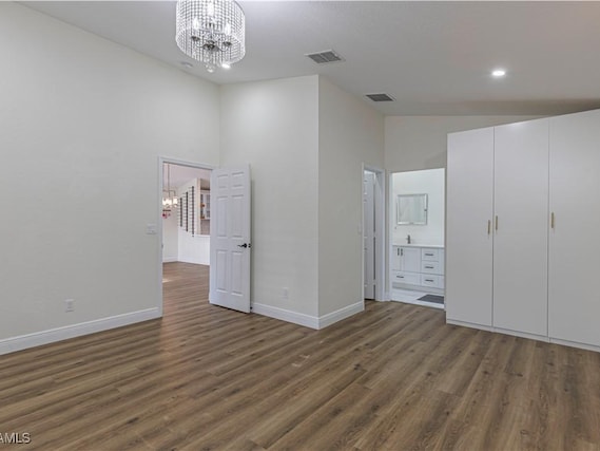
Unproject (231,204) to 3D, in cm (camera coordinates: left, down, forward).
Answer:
(102, -31, 504)

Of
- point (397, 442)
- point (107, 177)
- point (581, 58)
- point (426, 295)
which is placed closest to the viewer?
point (397, 442)

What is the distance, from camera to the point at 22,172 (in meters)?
3.31

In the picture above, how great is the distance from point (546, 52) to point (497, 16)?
2.65 feet

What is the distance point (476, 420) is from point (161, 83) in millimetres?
4893

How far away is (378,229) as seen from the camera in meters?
5.79

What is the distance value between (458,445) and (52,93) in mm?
4671

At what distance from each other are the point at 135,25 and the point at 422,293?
6.08 m

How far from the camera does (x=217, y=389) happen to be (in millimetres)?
2678

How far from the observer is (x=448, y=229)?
4.49m

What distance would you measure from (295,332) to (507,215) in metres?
2.86

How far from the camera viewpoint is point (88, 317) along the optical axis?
150 inches

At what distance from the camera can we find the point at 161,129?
14.8 ft

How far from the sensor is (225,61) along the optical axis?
2.72 metres

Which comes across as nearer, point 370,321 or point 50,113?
point 50,113

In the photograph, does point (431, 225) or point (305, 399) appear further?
point (431, 225)

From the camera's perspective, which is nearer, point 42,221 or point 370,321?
point 42,221

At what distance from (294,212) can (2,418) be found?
3.29m

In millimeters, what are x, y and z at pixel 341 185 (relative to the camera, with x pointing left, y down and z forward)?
(-565, -552, 4692)

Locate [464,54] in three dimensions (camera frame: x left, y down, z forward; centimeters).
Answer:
(-156, -162, 326)

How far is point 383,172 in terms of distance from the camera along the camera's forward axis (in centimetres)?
576

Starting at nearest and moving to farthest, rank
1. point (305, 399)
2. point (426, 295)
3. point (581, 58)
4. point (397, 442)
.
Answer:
point (397, 442) → point (305, 399) → point (581, 58) → point (426, 295)

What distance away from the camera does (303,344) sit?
3.67 metres
